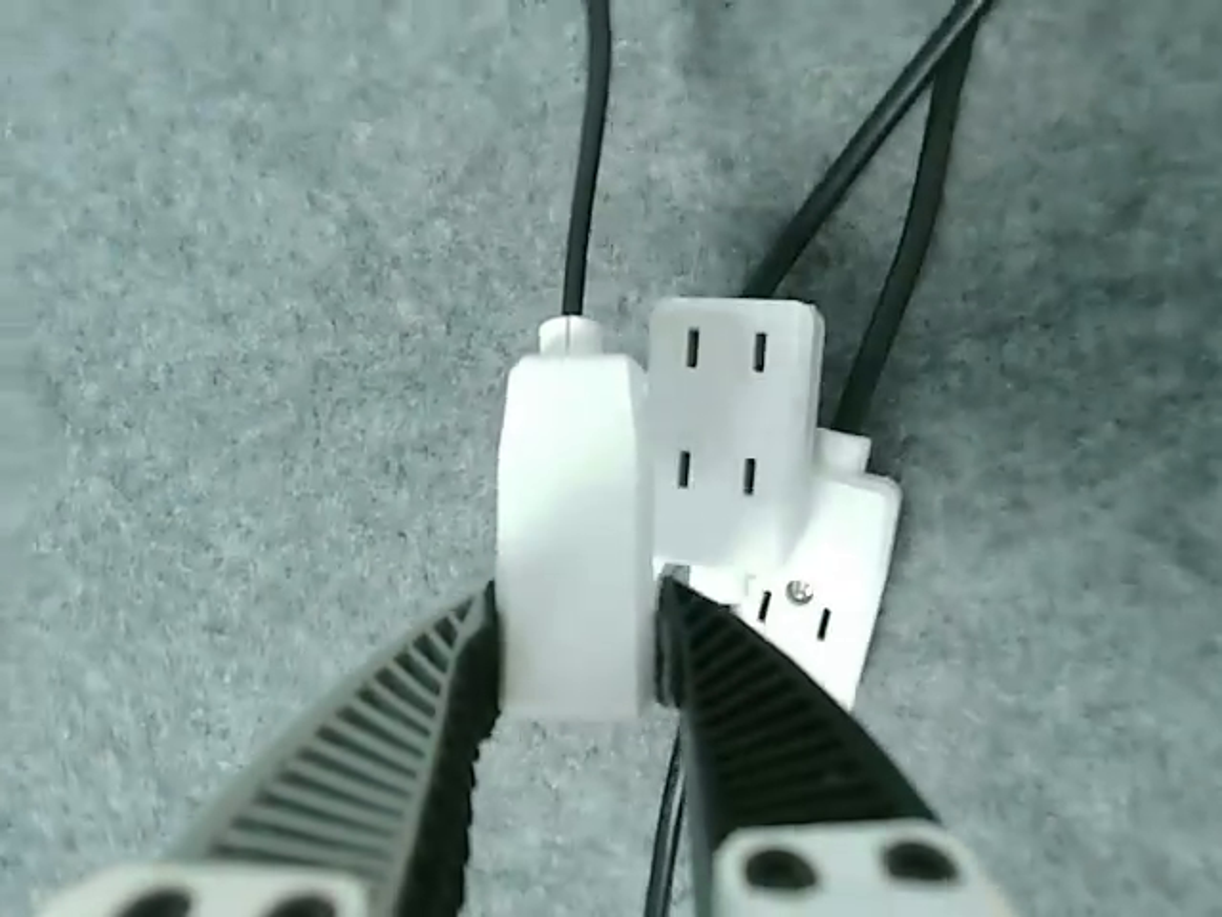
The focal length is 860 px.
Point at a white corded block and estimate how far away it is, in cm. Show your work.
Position in the image: (573, 518)
Endpoints: (497, 518), (650, 518)
Size in the image = 650 − 497 = 153 px
True size ≈ 2.2 cm
Distance from the camera = focal length × true size ÷ size in the image = 860 × 2.2 ÷ 153 = 12.4 cm
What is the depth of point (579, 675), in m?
0.12
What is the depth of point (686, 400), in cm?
17.6
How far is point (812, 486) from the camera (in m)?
0.18
